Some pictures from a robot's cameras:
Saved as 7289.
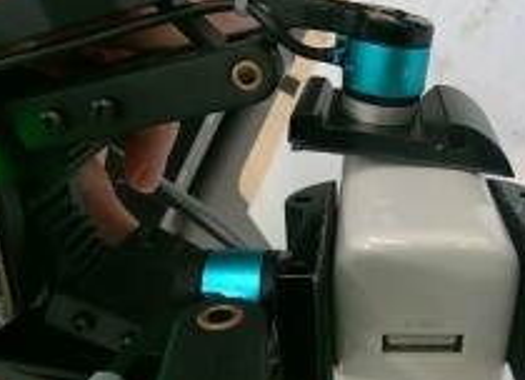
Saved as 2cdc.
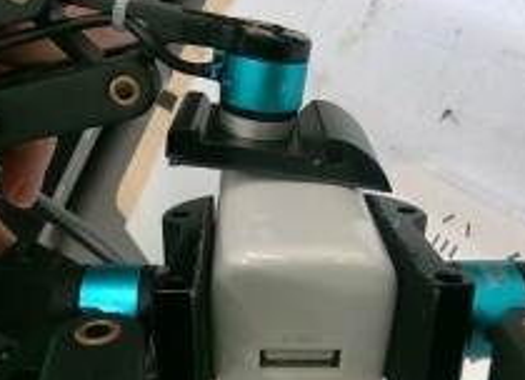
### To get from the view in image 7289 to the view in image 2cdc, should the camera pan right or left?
right

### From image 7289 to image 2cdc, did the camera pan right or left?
right

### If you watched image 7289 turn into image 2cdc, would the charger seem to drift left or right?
left

